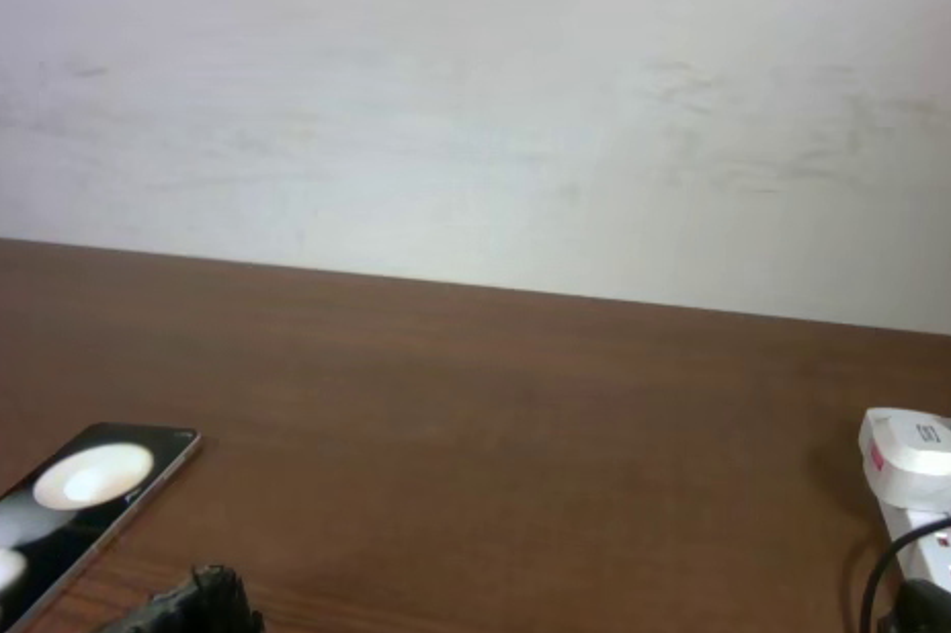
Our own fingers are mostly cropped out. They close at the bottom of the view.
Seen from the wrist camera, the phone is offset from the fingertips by 0.269 metres left.
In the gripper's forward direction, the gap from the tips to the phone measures 0.171 metres.
